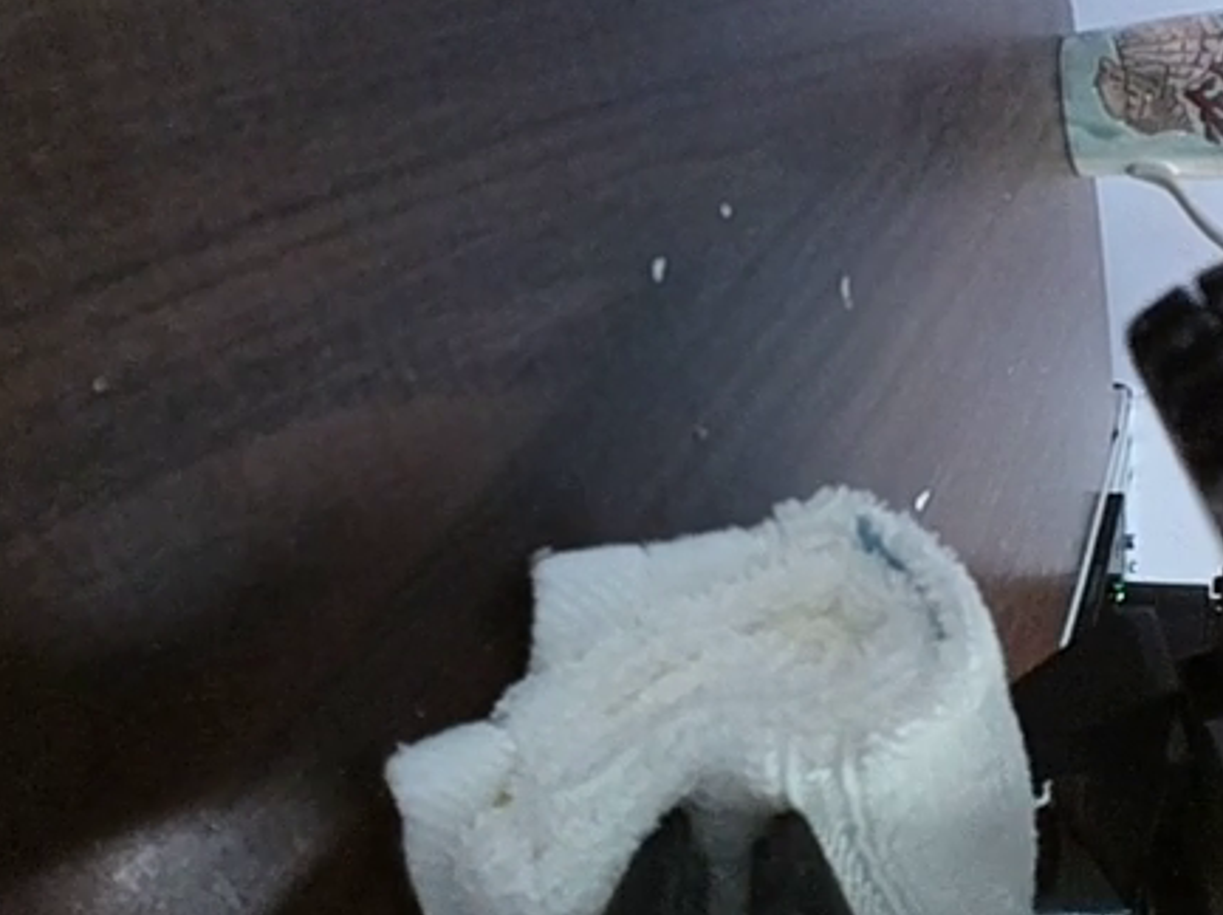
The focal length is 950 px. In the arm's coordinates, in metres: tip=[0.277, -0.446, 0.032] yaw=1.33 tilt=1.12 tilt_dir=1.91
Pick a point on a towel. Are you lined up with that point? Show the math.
Towel: at (809, 665)
Where the gripper would land if it went straight down: (725, 854)
Error right in the picture ~ 0.004 m
Error up in the picture ~ 0.023 m
Picture right, in the arm's axes = (cos(yaw), sin(yaw)) = (cos(1.33), sin(1.33)) = (0.238, 0.971)
Picture up, in the arm's axes = (-sin(yaw), cos(yaw)) = (-0.971, 0.238)
Move = error right * picture right + error up * picture up = 0.004 * (0.238, 0.971) + 0.023 * (-0.971, 0.238) = (-0.021, 0.009) m
New position = tip + move = (0.277, -0.446) + (-0.021, 0.009) = (0.256, -0.437) m
Distance to move = sqrt((-0.021)**2 + 0.009**2) = 0.023 m
Lined up (within 0.02 m)? 0.023 >= 0.02, so no
